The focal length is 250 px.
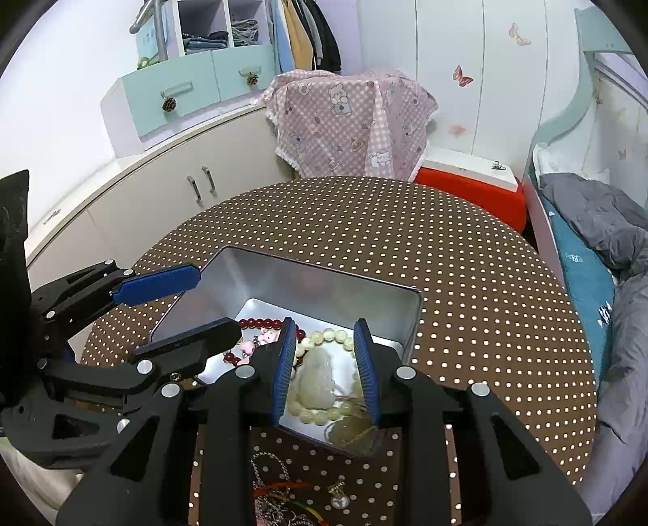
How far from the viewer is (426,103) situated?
3.362ft

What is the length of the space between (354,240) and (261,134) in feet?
2.837

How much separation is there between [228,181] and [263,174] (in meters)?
0.200

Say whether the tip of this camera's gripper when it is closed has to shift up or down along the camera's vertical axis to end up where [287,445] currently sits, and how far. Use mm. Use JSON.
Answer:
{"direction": "down", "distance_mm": 83}

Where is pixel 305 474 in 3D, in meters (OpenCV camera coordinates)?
(-0.011, 0.134, 0.117)

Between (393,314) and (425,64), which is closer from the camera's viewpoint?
(393,314)

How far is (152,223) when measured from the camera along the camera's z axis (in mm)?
633

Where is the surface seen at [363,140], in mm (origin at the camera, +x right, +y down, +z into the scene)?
(149, -457, 839)

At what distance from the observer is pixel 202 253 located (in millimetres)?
283

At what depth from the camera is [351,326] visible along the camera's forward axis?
0.185 meters

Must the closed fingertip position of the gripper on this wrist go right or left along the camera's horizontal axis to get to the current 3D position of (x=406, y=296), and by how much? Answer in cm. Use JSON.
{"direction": "right", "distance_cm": 4.7}

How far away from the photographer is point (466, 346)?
6.58 inches

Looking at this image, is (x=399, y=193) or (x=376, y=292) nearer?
(x=376, y=292)

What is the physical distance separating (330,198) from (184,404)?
31.2 centimetres

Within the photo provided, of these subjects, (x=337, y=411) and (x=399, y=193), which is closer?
(x=337, y=411)

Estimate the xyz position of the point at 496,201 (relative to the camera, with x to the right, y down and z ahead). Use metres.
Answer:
(0.894, -0.321, 1.037)

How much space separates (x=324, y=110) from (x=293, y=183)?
65.9 centimetres

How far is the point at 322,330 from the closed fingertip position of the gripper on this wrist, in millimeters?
64

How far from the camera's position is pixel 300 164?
3.489 ft

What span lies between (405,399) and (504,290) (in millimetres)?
202

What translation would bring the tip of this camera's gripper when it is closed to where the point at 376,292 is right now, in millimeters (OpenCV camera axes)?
(31, -19, 17)

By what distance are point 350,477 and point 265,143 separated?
108.2cm

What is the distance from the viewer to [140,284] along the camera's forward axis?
0.390 feet

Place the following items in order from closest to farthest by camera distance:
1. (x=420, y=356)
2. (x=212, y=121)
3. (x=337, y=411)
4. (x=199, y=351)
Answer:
(x=199, y=351) < (x=337, y=411) < (x=420, y=356) < (x=212, y=121)

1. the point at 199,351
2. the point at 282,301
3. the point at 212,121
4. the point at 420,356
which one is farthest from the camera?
the point at 212,121

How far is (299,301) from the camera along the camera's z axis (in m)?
0.188

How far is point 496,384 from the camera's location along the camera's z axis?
141 mm
